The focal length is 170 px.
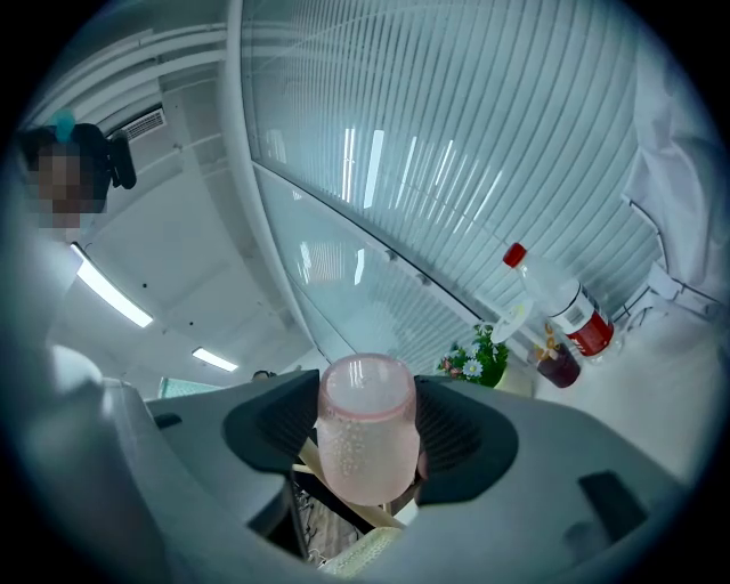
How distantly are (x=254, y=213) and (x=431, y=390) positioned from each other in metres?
2.018

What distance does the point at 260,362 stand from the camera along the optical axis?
12.050ft

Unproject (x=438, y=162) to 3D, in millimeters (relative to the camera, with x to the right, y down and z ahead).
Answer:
(133, -229, 263)

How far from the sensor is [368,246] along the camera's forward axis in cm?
52.8

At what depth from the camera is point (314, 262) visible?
0.972 meters

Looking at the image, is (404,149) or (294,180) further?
(294,180)

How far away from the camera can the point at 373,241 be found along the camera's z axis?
48.2 cm

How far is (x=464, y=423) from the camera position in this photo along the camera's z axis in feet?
0.163

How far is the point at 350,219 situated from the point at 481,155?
0.388 m

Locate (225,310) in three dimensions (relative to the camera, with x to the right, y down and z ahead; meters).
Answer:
(-2.527, 0.425, 2.589)

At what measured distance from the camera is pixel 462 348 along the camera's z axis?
34.9 cm

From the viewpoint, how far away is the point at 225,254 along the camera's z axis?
208.1cm

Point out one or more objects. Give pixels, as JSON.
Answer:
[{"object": "pink cup", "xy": [363, 457]}]

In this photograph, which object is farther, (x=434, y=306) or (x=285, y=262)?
(x=285, y=262)

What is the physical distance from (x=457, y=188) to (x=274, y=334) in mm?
4732

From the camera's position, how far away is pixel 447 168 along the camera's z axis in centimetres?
25.8

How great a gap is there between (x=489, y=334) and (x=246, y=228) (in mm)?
2825

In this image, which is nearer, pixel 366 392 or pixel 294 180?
pixel 366 392
